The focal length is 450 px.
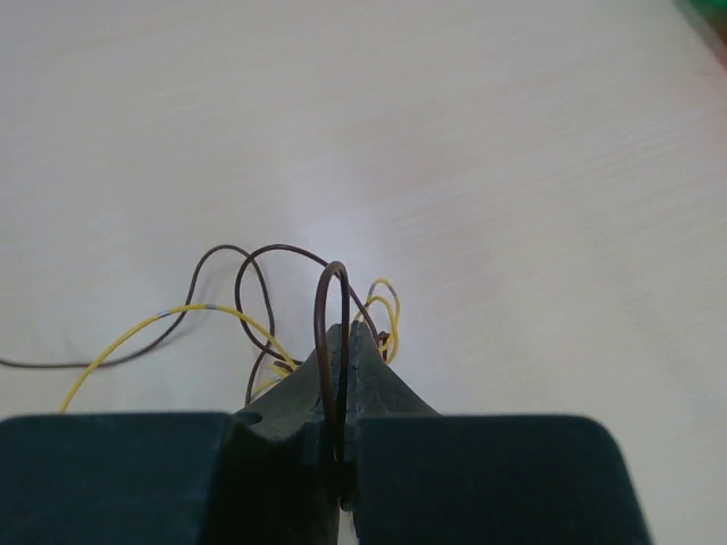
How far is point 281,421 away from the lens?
71 mm

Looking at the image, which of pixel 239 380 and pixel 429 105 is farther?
pixel 429 105

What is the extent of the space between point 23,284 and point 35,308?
1.4 centimetres

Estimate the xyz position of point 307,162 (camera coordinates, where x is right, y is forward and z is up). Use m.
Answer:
(-0.030, 0.233, 0.058)

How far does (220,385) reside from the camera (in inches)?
7.53

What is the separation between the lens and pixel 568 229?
8.80 inches

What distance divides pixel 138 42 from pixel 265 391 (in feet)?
0.71

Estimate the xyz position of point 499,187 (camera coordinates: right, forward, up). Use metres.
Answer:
(0.069, 0.231, 0.045)

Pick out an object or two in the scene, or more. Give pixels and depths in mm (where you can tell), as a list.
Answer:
- table (511, 170): 235 mm
- brown cable (320, 308)
- yellow cable (138, 329)

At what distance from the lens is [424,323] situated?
0.20 meters

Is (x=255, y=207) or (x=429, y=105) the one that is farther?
(x=429, y=105)

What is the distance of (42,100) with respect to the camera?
9.56 inches

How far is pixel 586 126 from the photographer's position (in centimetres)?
24.7

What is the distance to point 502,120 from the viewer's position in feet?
0.81

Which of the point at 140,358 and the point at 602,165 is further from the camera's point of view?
the point at 602,165

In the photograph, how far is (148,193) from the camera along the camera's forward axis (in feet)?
0.73

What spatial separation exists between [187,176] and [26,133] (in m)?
0.09

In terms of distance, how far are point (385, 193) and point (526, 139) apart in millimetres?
85
